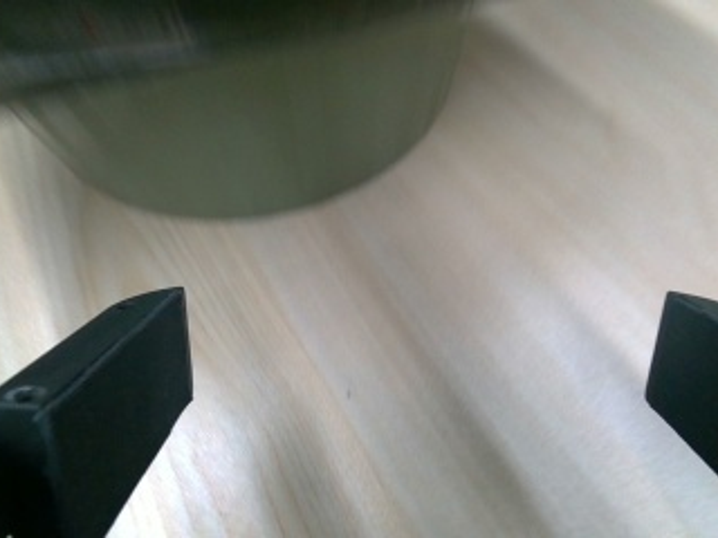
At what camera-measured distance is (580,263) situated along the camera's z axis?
0.490ft

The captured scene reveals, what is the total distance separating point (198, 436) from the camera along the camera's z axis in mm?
128

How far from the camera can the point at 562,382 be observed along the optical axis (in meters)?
0.132

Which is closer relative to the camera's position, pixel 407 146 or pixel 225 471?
pixel 225 471

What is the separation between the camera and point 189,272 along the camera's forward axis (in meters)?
0.153

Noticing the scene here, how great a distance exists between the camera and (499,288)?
145mm

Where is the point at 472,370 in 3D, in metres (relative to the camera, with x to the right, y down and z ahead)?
(0.031, 0.028, 0.134)

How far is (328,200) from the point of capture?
164 mm

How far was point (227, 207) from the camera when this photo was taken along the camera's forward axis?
0.160 meters

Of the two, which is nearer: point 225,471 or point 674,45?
point 225,471

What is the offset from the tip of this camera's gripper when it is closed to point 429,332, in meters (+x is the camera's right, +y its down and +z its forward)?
(0.009, 0.012, 0.028)

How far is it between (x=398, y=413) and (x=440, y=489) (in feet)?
0.070

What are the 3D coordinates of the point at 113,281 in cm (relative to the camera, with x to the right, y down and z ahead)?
(-7.5, 0.4, 15.0)

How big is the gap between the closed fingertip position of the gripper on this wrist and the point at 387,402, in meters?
0.035

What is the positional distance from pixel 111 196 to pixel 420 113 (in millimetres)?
109

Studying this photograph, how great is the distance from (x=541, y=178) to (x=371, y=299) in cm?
7.4

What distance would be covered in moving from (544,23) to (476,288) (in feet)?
0.431

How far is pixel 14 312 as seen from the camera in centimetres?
15.0

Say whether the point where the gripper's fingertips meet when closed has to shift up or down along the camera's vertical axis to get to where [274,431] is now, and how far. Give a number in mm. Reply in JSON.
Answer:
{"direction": "down", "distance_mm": 36}

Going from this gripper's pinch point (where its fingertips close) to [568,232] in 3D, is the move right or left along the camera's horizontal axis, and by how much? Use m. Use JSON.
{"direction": "right", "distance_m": 0.056}

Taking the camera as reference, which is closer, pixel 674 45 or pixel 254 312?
pixel 254 312

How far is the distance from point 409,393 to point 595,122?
0.123 metres

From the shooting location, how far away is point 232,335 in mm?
140

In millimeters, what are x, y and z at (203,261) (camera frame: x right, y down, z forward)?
(-48, -2, 152)

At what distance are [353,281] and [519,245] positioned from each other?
0.175ft
